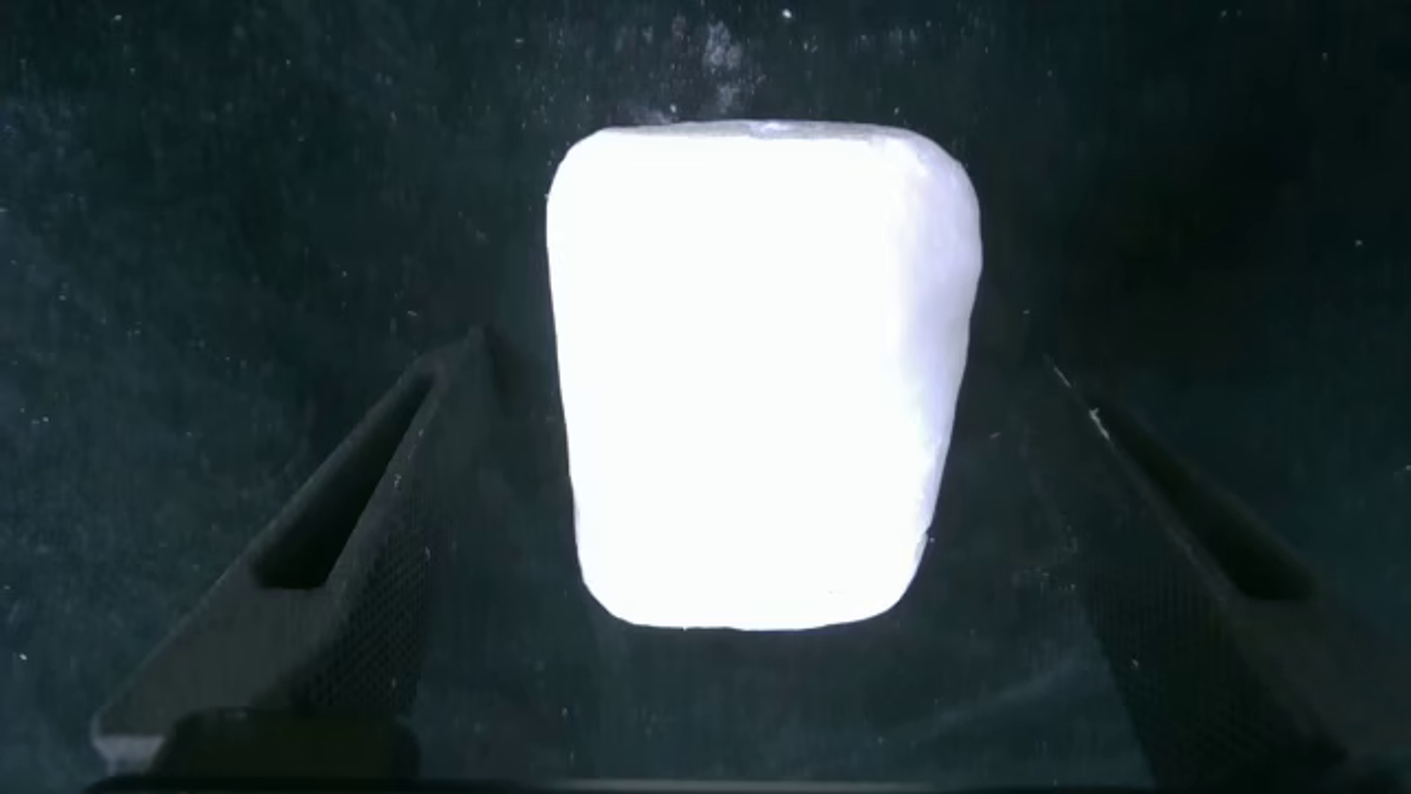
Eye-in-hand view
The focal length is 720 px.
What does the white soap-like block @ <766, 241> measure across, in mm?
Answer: 58 millimeters
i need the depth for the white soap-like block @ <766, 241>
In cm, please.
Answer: 9.0 centimeters
